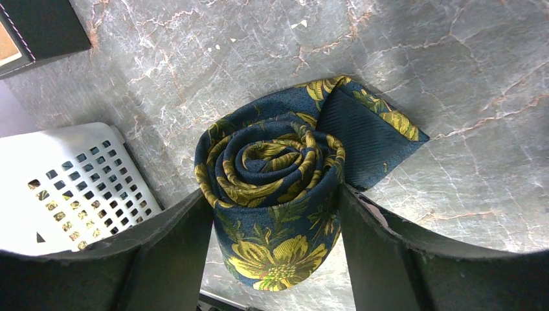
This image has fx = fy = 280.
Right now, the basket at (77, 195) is nineteen centimetres from the gripper tips.
